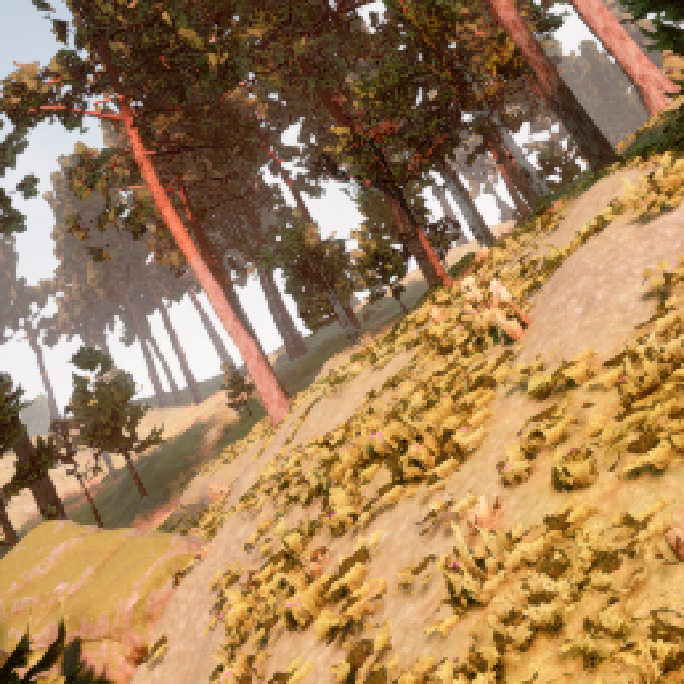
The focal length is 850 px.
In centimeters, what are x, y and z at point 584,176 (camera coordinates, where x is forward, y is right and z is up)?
(2846, 798, 571)

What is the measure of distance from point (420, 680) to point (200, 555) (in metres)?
10.1

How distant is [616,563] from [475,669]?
129 cm

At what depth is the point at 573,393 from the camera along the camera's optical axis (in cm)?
931

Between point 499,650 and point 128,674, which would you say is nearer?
point 499,650

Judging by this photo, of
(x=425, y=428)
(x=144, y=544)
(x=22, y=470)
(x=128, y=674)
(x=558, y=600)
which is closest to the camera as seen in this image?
(x=558, y=600)

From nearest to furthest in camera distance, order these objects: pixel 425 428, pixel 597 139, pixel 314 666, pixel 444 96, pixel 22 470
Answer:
1. pixel 314 666
2. pixel 425 428
3. pixel 597 139
4. pixel 22 470
5. pixel 444 96

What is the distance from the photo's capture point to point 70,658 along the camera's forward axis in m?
17.6

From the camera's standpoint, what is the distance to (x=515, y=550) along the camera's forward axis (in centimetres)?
781

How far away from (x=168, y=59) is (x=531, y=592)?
108 ft

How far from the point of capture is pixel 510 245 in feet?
62.1

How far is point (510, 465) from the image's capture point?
884 centimetres

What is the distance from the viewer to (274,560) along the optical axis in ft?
43.0

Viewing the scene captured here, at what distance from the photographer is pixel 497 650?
6.89m

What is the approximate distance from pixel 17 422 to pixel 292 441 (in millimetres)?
19201

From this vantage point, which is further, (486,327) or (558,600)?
(486,327)

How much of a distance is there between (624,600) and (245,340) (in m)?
26.6

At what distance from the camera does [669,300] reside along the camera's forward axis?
9.43 meters

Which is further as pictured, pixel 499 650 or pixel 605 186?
pixel 605 186

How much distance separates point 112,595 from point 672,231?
496 inches

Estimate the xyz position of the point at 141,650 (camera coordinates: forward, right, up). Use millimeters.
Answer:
(17158, -3854, -5564)

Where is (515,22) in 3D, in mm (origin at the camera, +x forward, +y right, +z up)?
(20720, 4372, 8144)

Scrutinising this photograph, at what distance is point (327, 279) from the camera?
46.0 metres
